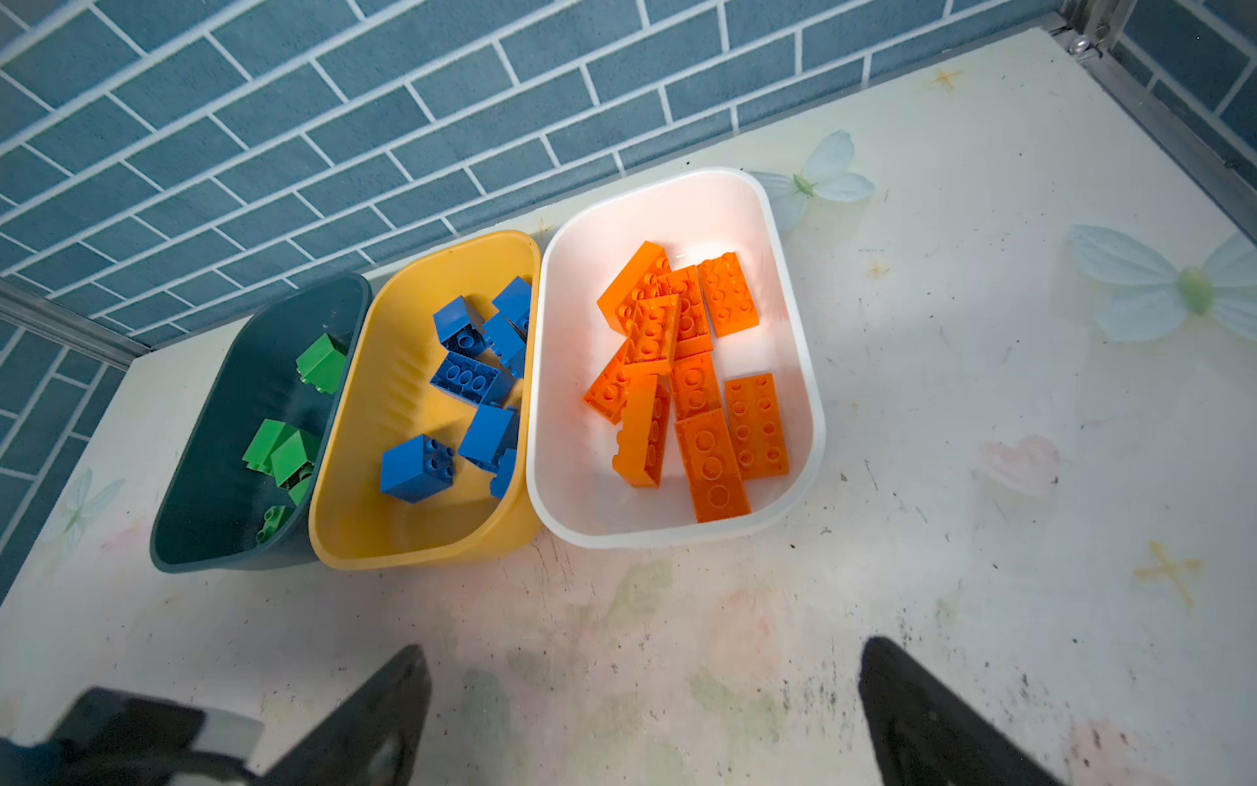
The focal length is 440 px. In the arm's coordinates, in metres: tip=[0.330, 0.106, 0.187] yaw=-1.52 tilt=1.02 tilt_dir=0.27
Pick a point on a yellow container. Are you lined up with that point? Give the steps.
Yellow container: at (368, 530)
Spot straight below the gripper: (746, 672)
Gap right in the image ≈ -0.259 m
Gap up in the image ≈ 0.088 m
Image right, in the arm's axes = (cos(yaw), sin(yaw)) = (cos(-1.52), sin(-1.52)) = (0.051, -0.999)
Image up, in the arm's axes = (-sin(yaw), cos(yaw)) = (0.999, 0.051)
Move = gap right * image right + gap up * image up = -0.259 * (0.051, -0.999) + 0.088 * (0.999, 0.051) = (0.075, 0.263) m
Goal = tip + move = (0.330, 0.106) + (0.075, 0.263) = (0.405, 0.369) m
Distance to move = sqrt(0.075^2 + 0.263^2) = 0.273 m
Lined up (within 0.02 m)? 0.273 >= 0.02, so no
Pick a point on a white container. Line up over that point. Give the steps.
White container: at (704, 214)
Spot straight below the gripper: (746, 672)
Gap right in the image ≈ 0.013 m (measured in the arm's xy plane; from this camera angle, the point appears left of the landing spot)
Gap up in the image ≈ 0.290 m
Image right, in the arm's axes = (cos(yaw), sin(yaw)) = (cos(-1.52), sin(-1.52)) = (0.051, -0.999)
Image up, in the arm's axes = (-sin(yaw), cos(yaw)) = (0.999, 0.051)
Move = gap right * image right + gap up * image up = 0.013 * (0.051, -0.999) + 0.290 * (0.999, 0.051) = (0.290, 0.002) m
Goal = tip + move = (0.330, 0.106) + (0.290, 0.002) = (0.620, 0.108) m
Distance to move = sqrt(0.290^2 + 0.002^2) = 0.290 m
Lined up before moving (within 0.02 m)? 0.290 >= 0.02, so no
